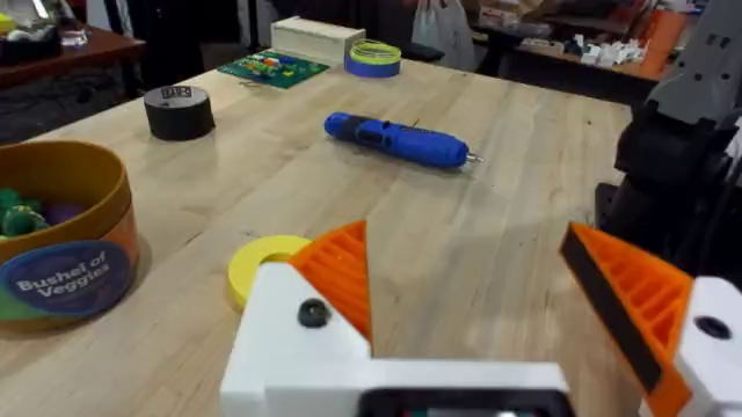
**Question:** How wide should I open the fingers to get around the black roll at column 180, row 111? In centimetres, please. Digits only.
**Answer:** 8.2

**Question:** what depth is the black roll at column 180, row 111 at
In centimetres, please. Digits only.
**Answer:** 56.0

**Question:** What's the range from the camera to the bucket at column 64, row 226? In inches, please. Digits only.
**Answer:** 10.7

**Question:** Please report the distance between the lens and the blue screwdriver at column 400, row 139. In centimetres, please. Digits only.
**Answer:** 56.4

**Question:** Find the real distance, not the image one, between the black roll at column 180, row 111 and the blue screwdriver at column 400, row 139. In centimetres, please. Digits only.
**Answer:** 29.5

